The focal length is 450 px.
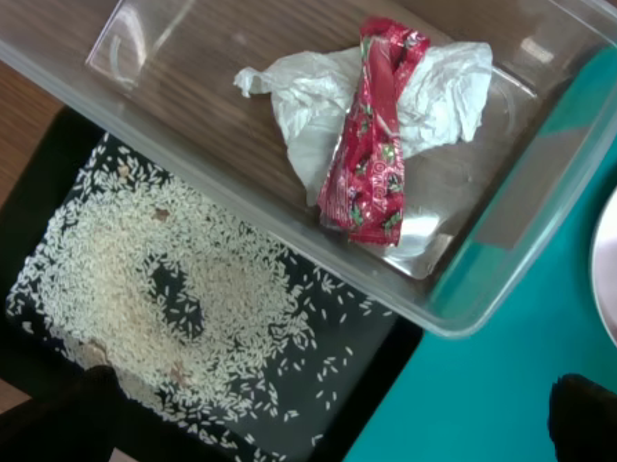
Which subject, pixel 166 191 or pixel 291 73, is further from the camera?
pixel 166 191

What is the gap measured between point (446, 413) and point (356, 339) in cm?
8.5

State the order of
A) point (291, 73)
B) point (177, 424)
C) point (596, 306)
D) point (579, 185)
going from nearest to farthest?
point (579, 185) → point (291, 73) → point (596, 306) → point (177, 424)

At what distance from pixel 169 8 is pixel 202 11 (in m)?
0.02

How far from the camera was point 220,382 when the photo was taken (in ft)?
1.07

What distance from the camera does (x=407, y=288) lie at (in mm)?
294

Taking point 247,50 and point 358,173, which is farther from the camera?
point 247,50

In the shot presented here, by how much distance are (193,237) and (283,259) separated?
0.215 ft

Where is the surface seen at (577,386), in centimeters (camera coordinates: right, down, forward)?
(5.2, 3.0, 8.3)

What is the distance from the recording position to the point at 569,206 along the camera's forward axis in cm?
21.4

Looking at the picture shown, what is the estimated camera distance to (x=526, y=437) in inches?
12.37

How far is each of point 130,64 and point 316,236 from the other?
18.6cm

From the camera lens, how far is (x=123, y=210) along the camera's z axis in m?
0.33

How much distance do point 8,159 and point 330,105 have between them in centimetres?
23.8

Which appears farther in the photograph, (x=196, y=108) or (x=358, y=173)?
(x=196, y=108)

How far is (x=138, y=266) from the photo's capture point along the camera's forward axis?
1.073 ft

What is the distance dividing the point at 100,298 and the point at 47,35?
0.17 meters

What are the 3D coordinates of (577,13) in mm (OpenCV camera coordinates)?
(139, -113, 221)

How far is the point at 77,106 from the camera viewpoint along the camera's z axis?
0.24 m

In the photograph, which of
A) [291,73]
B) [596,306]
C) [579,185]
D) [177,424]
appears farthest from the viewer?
[177,424]

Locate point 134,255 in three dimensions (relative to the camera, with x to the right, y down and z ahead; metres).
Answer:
(-0.123, 0.018, 0.327)

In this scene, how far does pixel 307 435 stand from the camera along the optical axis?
0.33 metres

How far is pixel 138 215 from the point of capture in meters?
0.33
